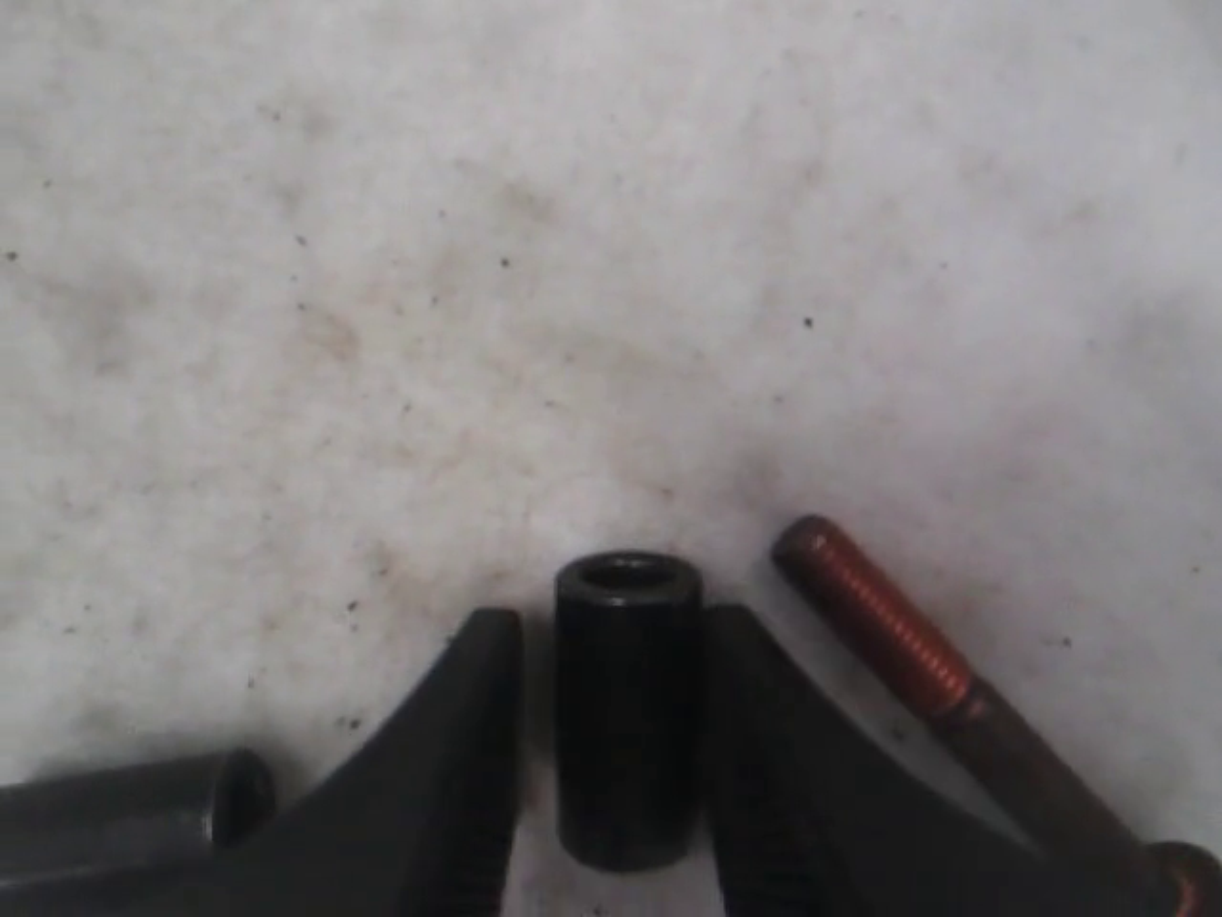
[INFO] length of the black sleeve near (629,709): 4 centimeters.
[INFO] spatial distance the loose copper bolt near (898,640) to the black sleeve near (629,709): 3 centimeters.
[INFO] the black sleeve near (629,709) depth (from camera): 11 centimeters.
